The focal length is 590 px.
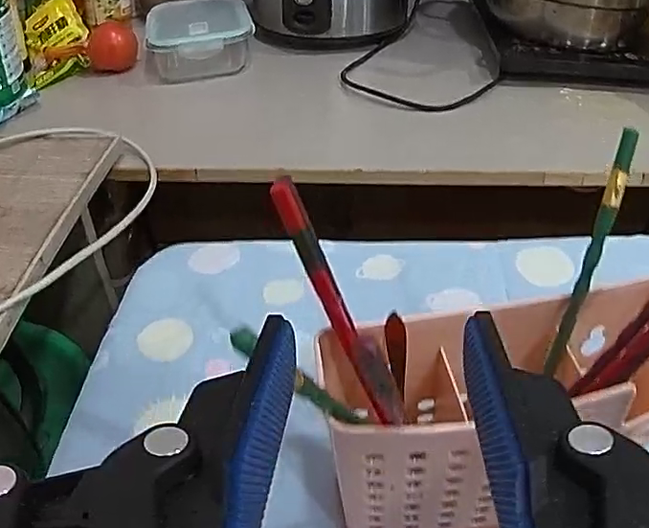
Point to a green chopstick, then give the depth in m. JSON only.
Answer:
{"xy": [601, 224], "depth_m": 0.262}

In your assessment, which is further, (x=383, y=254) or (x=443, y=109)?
(x=443, y=109)

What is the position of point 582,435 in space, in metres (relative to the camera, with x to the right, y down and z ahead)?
(0.036, 0.026, 0.076)

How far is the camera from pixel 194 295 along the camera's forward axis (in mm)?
508

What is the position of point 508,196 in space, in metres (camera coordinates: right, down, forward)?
(0.207, -0.073, 0.638)

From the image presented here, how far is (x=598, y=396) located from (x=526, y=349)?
69 mm

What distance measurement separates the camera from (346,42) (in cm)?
79.6

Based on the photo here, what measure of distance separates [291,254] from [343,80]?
0.287m

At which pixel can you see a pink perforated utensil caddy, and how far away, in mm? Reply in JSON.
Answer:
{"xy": [424, 473], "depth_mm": 259}

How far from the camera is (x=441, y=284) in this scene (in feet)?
1.636

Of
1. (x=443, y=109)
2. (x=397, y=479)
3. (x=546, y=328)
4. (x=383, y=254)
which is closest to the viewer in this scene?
(x=397, y=479)

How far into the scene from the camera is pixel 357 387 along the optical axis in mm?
291

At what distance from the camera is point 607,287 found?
27.9 cm

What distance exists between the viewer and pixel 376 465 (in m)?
0.254

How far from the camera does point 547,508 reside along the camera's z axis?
0.069 m

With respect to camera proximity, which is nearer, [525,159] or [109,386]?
[109,386]

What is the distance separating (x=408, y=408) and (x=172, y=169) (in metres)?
0.383

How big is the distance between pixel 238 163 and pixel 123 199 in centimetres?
24.5

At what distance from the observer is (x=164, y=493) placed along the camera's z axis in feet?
0.245

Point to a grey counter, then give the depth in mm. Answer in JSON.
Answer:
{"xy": [472, 138], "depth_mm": 618}
